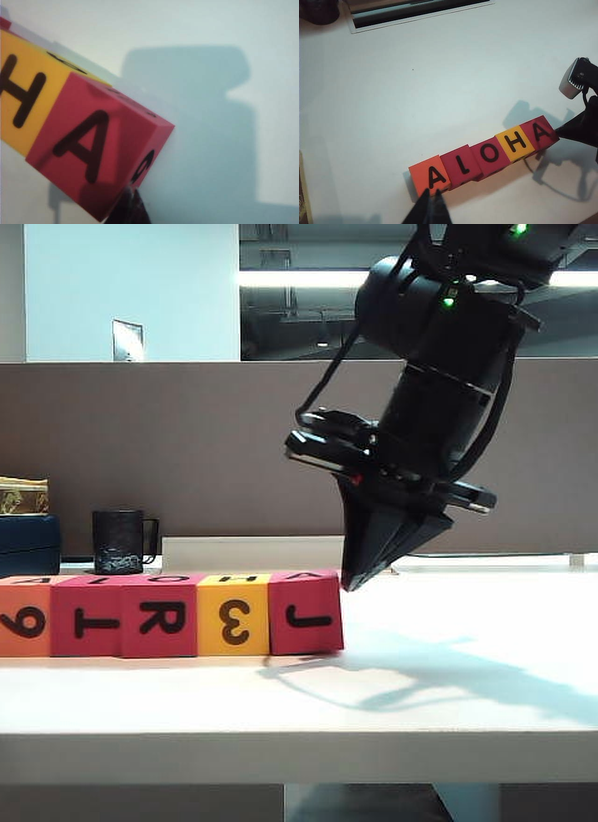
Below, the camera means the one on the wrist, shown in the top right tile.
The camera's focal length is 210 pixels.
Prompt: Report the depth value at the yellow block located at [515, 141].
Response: 14.4 inches.

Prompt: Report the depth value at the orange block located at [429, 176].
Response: 12.8 inches.

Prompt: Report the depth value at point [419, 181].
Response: 12.6 inches.

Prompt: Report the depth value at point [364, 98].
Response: 17.3 inches.

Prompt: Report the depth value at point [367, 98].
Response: 17.4 inches.

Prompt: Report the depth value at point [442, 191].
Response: 13.2 inches.

